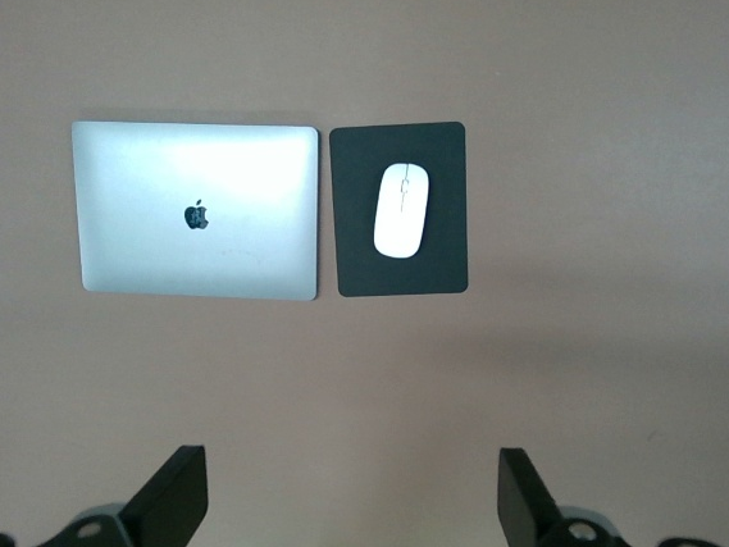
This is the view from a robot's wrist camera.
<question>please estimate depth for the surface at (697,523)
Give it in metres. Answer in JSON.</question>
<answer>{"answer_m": 0.650}</answer>
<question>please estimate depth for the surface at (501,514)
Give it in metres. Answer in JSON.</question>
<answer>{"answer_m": 0.144}</answer>
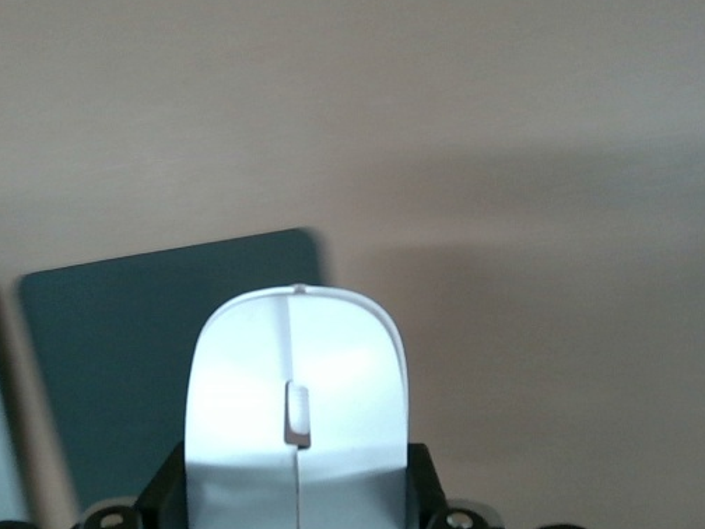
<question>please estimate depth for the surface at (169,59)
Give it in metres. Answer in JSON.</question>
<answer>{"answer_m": 0.256}</answer>
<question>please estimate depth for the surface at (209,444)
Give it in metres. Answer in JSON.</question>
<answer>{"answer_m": 0.131}</answer>
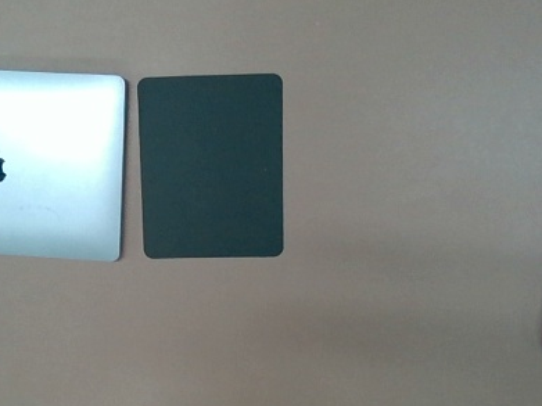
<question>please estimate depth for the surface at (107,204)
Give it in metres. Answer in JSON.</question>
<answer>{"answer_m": 0.608}</answer>
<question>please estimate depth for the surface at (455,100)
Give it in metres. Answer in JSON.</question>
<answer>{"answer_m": 0.641}</answer>
